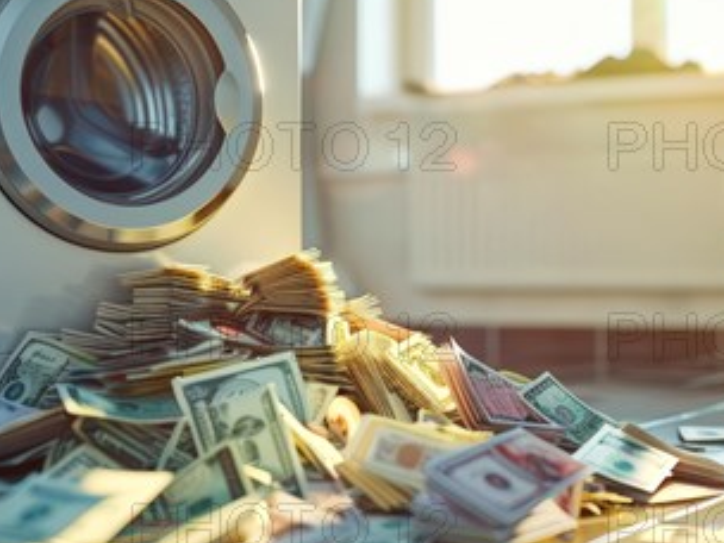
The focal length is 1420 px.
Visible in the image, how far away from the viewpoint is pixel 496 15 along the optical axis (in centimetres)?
452

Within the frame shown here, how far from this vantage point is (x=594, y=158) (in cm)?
409

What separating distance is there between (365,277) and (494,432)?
2.57 m

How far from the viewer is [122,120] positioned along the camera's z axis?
2.44 meters

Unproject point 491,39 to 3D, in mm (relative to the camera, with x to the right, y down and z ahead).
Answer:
(417, -746, 4534)

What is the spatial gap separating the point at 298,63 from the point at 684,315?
6.13 feet

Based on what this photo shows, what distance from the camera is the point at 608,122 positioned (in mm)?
4156

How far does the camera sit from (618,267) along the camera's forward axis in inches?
160

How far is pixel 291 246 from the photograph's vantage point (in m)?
2.57

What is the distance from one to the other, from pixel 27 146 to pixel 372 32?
2545mm

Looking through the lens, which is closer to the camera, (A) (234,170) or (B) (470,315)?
(A) (234,170)

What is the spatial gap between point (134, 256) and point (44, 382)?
1.05 feet

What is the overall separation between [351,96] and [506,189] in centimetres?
73

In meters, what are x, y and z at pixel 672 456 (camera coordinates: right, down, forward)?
(0.42, 0.25, 1.95)

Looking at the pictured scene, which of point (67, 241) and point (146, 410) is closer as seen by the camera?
point (146, 410)

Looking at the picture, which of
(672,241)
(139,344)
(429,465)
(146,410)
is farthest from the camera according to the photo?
(672,241)

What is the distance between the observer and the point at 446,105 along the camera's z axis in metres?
4.45

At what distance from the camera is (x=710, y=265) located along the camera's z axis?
3970 mm

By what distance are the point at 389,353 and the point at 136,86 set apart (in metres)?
0.69

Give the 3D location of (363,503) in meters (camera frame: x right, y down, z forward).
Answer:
(0.00, 0.27, 1.67)

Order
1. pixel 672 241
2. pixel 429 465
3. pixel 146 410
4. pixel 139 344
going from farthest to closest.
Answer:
pixel 672 241 > pixel 139 344 > pixel 146 410 > pixel 429 465

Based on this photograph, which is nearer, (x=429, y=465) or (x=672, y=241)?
(x=429, y=465)

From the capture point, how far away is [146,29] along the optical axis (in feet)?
7.95
